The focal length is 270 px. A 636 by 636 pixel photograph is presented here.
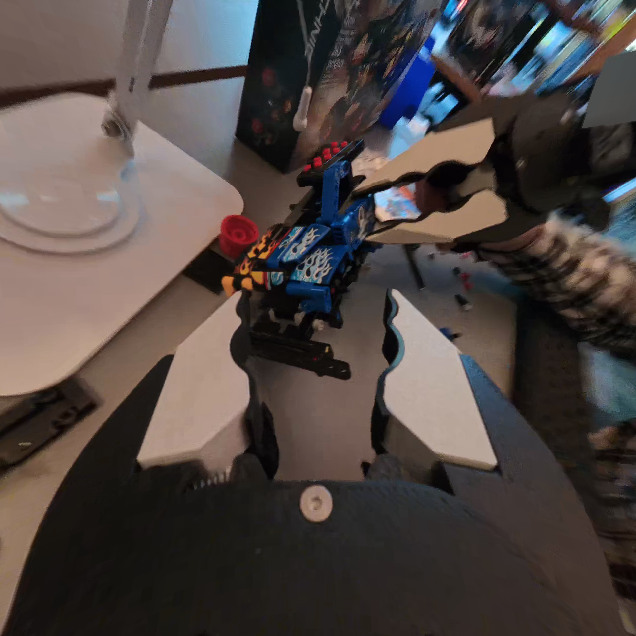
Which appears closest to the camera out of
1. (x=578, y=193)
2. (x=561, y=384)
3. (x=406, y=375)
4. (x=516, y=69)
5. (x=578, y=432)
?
(x=406, y=375)

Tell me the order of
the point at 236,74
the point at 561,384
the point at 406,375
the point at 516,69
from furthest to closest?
the point at 516,69 → the point at 236,74 → the point at 561,384 → the point at 406,375

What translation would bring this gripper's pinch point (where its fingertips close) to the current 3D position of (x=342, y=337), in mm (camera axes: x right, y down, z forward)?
(22, 33, 88)

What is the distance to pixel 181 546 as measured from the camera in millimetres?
44

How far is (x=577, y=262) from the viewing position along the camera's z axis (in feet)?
1.020

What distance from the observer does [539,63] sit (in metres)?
2.909

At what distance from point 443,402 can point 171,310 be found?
0.601 ft

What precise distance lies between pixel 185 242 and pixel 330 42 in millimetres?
195

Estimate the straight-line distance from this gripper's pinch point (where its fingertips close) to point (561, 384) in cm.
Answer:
33.5

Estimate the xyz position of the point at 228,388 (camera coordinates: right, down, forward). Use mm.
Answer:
(-26, 20, 77)

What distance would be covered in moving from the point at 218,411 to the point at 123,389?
127 mm

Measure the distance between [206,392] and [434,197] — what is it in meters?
0.245

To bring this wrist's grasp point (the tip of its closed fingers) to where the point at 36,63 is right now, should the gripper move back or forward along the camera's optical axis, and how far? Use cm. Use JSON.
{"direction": "forward", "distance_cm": 8.0}

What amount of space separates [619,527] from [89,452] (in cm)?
41.4

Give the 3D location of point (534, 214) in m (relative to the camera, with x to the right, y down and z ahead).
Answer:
(0.156, -0.075, 0.193)

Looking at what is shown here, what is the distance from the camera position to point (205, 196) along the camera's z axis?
0.242 meters

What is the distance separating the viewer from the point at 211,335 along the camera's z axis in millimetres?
98

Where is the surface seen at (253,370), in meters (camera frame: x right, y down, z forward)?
(-0.047, 0.038, 0.194)

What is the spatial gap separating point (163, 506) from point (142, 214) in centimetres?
22.6

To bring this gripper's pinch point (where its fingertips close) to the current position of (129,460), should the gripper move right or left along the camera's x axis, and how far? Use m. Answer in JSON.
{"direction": "left", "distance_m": 0.042}

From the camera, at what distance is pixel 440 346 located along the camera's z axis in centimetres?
9.2

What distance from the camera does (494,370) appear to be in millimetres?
305

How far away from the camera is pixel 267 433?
0.178m

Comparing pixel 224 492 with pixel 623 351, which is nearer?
pixel 224 492

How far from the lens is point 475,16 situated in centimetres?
125.8

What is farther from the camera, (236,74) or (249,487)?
(236,74)
